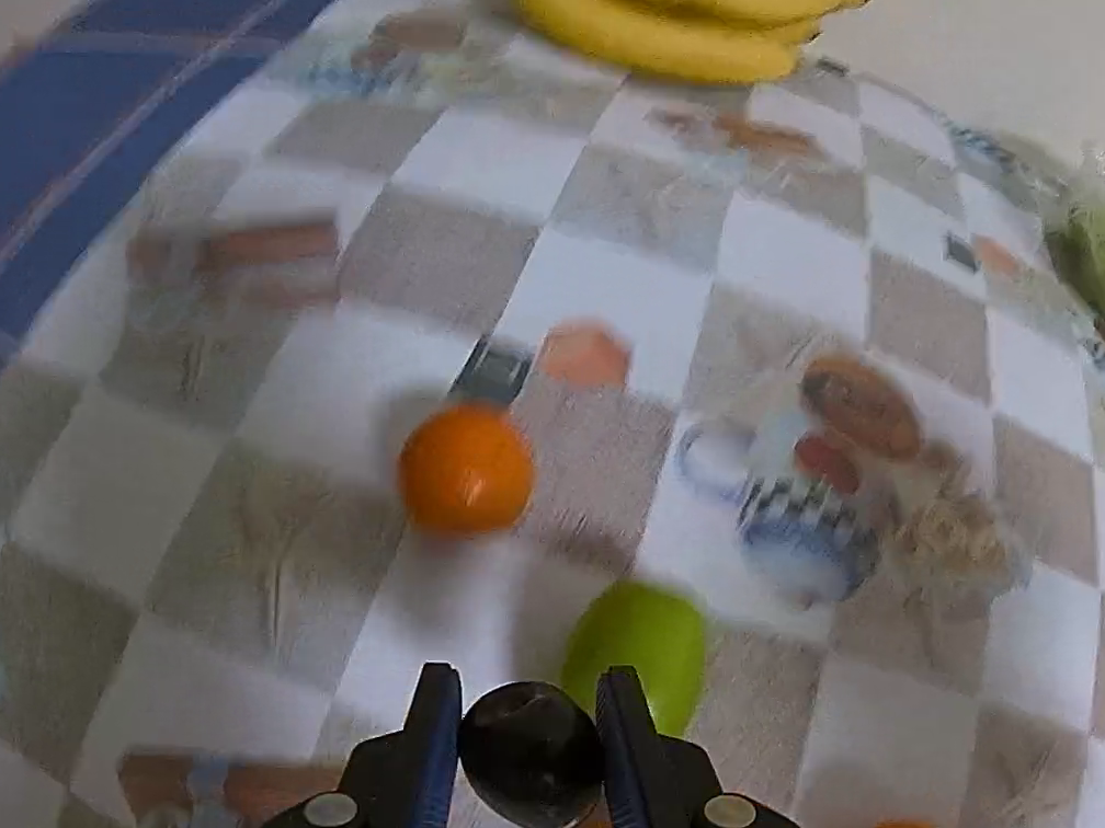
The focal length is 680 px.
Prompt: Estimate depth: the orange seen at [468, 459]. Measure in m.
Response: 0.172

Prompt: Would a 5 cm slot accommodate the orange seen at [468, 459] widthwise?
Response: Yes

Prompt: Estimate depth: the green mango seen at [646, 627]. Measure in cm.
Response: 15.7

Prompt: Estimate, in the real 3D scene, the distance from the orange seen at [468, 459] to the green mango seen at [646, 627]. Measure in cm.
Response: 6.1

